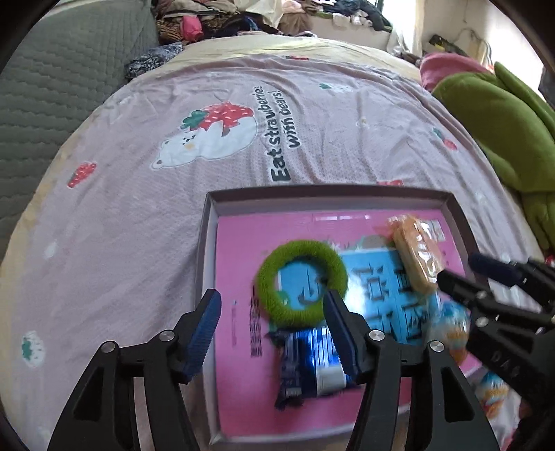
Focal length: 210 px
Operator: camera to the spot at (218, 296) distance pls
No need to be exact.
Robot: 11 cm
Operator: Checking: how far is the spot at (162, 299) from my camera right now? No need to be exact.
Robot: 17 cm
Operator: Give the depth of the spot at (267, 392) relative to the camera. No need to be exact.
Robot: 14 cm
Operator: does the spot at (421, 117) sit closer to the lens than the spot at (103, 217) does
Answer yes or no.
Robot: no
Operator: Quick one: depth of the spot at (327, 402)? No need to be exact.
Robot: 13 cm
